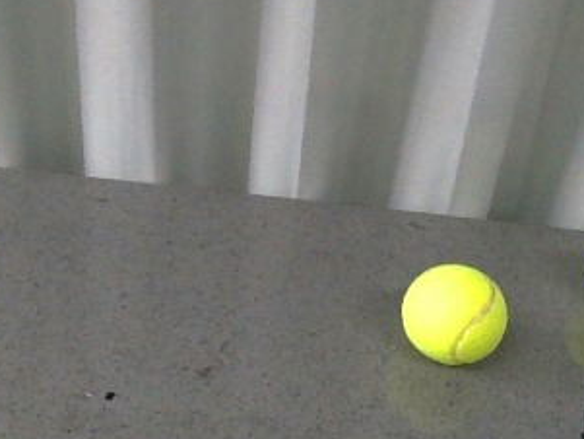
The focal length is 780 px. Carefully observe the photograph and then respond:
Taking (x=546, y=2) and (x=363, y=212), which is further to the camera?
(x=363, y=212)

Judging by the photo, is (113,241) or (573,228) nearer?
(113,241)

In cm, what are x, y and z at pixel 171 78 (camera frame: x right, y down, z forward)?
(-10.5, -12.2, 67.0)

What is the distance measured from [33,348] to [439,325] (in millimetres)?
266

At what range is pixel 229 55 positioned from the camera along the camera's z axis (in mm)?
664

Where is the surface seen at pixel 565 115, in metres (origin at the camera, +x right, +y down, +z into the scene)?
(0.228, -0.087, 0.687)

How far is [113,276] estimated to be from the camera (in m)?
0.58

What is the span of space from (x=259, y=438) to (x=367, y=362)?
4.19 inches

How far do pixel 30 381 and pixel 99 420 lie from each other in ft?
0.19

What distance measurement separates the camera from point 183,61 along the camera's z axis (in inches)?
26.12

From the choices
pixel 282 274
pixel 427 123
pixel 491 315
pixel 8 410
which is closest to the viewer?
pixel 8 410

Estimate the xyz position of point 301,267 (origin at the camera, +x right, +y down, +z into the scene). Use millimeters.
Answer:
(6, 38, 623)

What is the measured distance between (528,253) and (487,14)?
20.1 centimetres

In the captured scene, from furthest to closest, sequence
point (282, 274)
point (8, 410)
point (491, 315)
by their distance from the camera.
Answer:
point (282, 274) → point (491, 315) → point (8, 410)

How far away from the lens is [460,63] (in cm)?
65.2

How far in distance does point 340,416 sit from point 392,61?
1.033ft

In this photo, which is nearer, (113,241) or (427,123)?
(113,241)

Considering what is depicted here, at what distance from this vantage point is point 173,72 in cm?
66.7

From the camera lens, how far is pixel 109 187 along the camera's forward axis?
0.70 meters

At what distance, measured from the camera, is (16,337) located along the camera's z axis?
507 mm

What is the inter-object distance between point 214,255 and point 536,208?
0.30m

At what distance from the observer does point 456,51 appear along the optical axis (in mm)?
648

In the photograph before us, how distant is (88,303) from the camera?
0.55 metres
